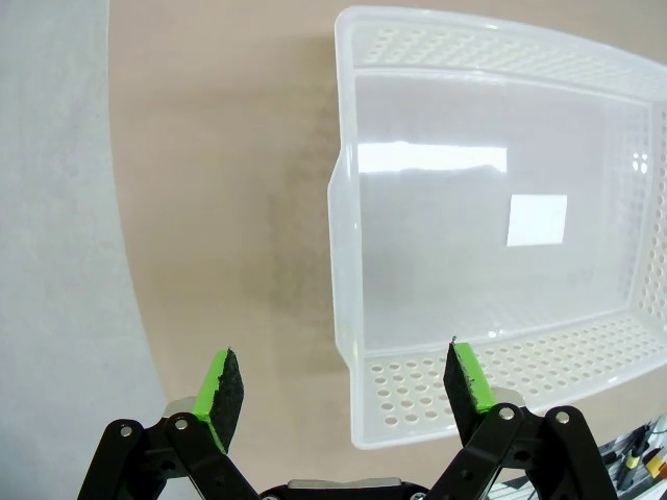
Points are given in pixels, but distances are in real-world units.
Between the spot at pixel (505,43) and the spot at pixel (312,275), what's the distance? Answer: About 172 millimetres.
Between the spot at pixel (288,17) and the spot at pixel (57,194), what's the distance? Answer: About 1244 millimetres.
Between the spot at pixel (153,58) and the spot at pixel (497,234), what's the distance? Answer: About 245 millimetres.
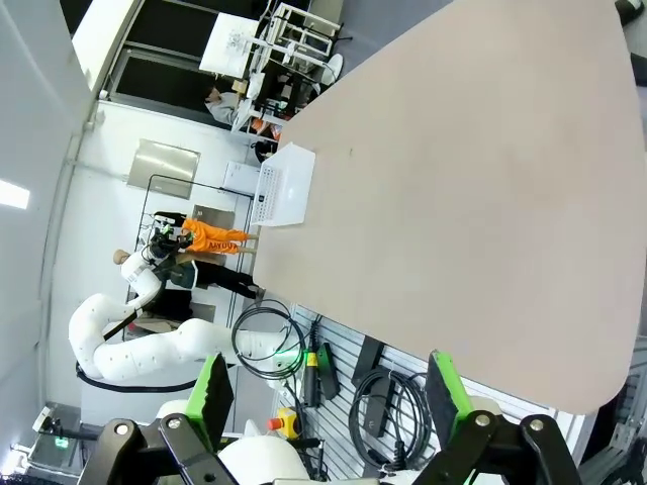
Between the spot at pixel (115,231) and the spot at pixel (602,183), what's the distance? Answer: About 4401 millimetres.
Between the spot at pixel (52,369) and the spot at pixel (632,143), what's the distance? Answer: About 5042 millimetres.
Between the spot at pixel (448,29) and the spot at pixel (341,236), what's the distance? Answer: About 446 millimetres.
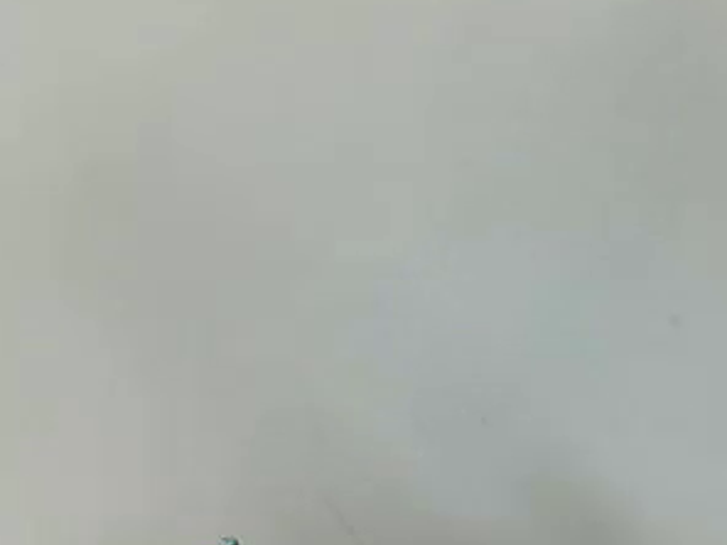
Between the spot at pixel (60,236) and the spot at pixel (583,121), what's the distance? Answer: About 162 millimetres.
Between the spot at pixel (57,536) and the spot at pixel (207,317), what's the distance? Answer: About 77 millimetres.
Between the spot at pixel (369,305) and the spot at pixel (443,369), what's the distance? Answer: About 28 millimetres.
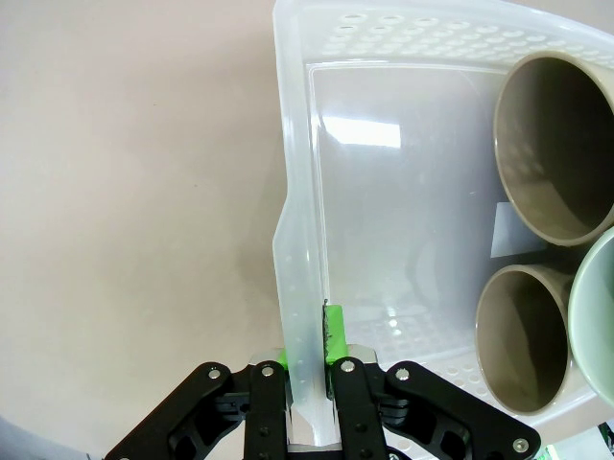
Between the spot at pixel (178,90) and the spot at pixel (374,344), what's the distance? Answer: About 198 millimetres.
Between the spot at pixel (174,51) and the spot at pixel (202,317), what's the distance? Answer: About 165 millimetres.
Between the spot at pixel (247,174) and the spot at pixel (261,429), what's the distance? Answer: About 137 millimetres.
